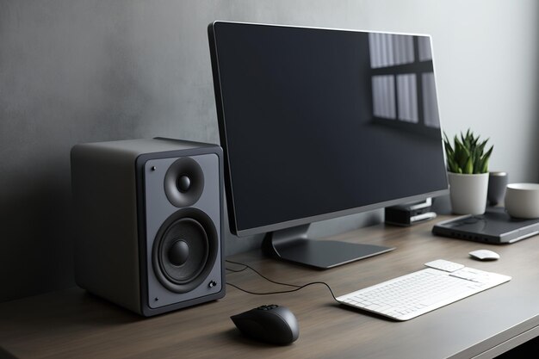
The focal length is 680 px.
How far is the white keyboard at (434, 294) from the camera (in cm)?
142.4
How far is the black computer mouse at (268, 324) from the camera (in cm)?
117.3
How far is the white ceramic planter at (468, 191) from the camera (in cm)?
212.3
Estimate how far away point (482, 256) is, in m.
1.673
